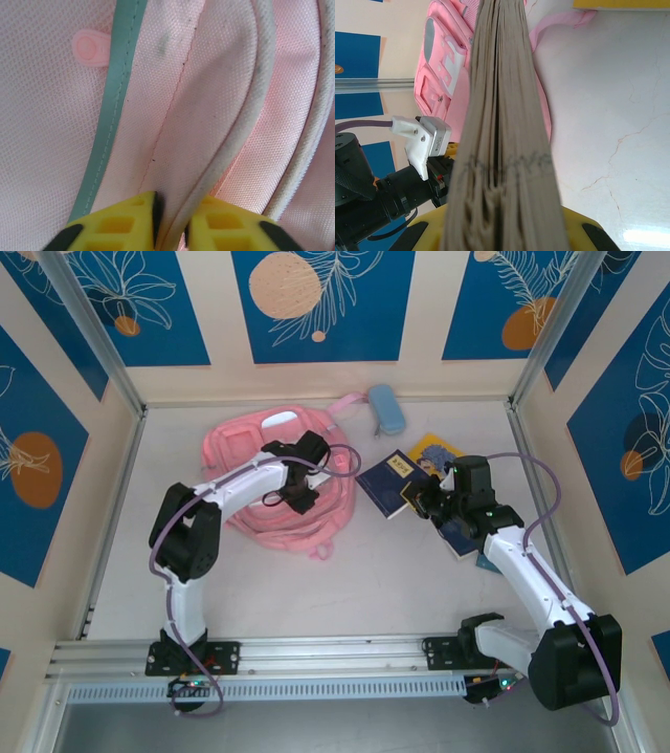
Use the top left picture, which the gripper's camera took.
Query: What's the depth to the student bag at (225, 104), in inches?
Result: approximately 2.8 inches
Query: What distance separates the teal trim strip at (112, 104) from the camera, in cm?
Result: approximately 9.4 centimeters
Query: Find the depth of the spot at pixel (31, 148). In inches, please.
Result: approximately 4.0 inches
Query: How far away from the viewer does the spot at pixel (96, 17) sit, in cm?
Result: approximately 8.6 centimeters
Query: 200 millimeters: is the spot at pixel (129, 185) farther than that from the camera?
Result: no
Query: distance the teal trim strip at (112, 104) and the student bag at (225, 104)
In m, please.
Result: approximately 0.051 meters
